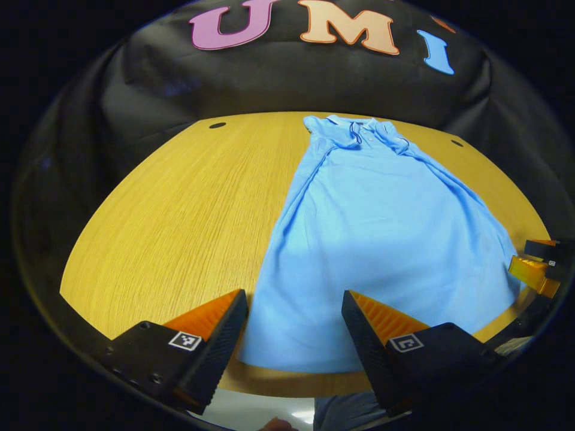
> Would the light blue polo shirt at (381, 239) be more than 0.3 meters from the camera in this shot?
No.
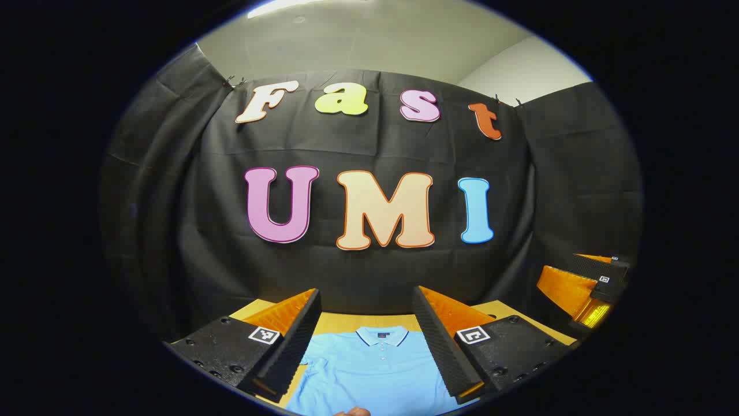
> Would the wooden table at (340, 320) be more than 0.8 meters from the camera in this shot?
No.
